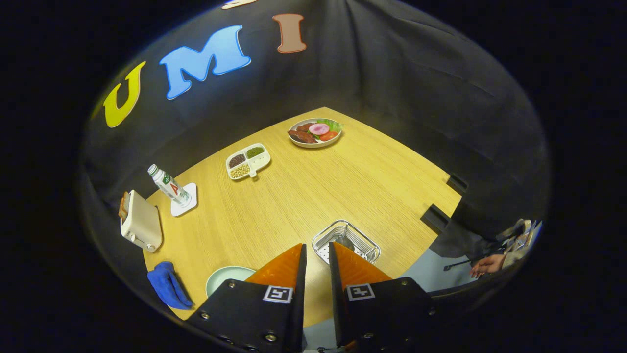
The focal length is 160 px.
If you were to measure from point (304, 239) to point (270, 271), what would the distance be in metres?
0.25

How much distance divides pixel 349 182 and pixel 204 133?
0.62m

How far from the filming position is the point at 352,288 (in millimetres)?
64

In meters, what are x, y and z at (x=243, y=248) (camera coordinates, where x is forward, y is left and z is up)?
(0.303, 0.174, -0.187)

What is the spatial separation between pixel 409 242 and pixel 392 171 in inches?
9.67

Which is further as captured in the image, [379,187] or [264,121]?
[264,121]

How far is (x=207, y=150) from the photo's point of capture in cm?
57.3

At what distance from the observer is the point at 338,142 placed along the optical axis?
56.1cm

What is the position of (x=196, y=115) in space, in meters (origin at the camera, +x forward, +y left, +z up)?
(0.435, 0.490, 0.293)

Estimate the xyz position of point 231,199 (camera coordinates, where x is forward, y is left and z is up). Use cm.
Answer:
(40.6, 25.1, -6.8)

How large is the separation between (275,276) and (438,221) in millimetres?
393

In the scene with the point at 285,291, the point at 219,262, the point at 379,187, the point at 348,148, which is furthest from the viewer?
the point at 348,148

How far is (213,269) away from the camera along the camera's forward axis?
0.25 meters

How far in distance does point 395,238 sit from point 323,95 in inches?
32.25

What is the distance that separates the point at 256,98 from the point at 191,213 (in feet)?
1.89

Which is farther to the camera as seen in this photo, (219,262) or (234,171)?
(234,171)

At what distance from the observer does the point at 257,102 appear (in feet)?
1.91

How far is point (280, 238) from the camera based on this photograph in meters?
0.33

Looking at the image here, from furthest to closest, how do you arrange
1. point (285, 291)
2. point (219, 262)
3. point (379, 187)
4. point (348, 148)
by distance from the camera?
point (348, 148) > point (379, 187) > point (219, 262) > point (285, 291)

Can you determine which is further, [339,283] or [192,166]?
[192,166]

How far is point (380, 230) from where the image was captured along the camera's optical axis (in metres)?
0.32

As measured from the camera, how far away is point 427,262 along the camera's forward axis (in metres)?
0.84

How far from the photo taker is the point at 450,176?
1.243ft
